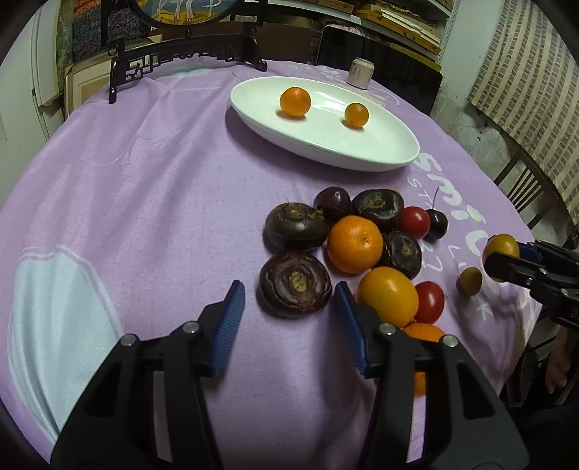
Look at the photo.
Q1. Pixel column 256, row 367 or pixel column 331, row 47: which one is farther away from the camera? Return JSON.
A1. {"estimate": "pixel column 331, row 47"}

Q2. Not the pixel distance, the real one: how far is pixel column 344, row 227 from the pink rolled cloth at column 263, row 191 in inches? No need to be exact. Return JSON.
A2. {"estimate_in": null}

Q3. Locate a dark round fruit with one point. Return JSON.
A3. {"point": [295, 283]}

